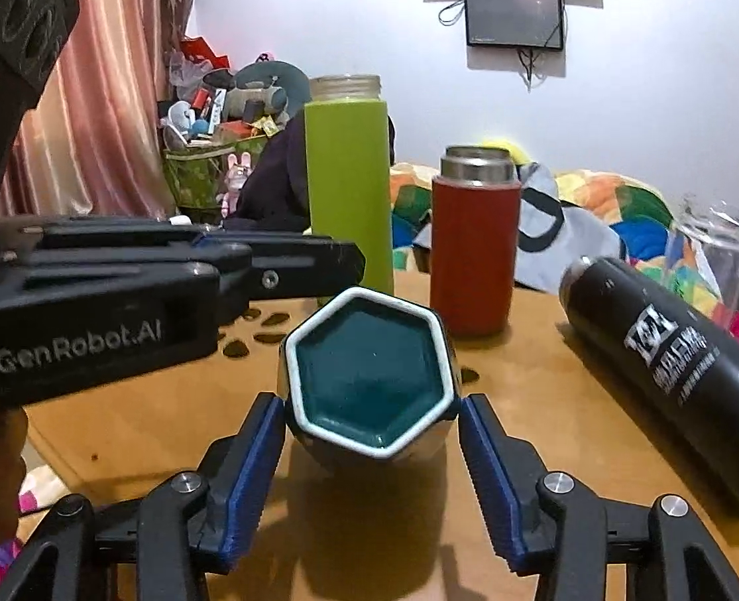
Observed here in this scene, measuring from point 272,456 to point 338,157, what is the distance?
224 mm

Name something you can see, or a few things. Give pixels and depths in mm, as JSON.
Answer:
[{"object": "round wooden table", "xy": [637, 454], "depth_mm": 171}, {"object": "cup", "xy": [370, 387], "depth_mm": 106}]

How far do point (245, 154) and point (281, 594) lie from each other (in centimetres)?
129.1

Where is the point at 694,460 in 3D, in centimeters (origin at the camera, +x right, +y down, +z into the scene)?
(17.6, 8.6, 15.6)

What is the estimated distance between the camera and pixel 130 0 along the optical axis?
1.370m

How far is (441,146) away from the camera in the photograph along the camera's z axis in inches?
68.35

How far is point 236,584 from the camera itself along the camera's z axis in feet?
0.409

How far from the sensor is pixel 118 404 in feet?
0.725

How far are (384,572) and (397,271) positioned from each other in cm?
29.8

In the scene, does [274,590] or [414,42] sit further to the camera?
[414,42]

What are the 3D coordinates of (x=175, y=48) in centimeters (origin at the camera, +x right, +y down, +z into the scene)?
(-105.7, -137.6, 174.7)

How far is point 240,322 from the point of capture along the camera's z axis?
0.317 meters

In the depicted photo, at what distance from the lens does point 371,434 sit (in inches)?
3.98

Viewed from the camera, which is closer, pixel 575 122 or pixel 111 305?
pixel 111 305

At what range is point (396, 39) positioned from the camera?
1.560 metres

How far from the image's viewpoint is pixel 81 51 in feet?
4.054

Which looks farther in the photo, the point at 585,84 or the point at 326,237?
the point at 585,84

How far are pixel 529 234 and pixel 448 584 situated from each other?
1.600 feet
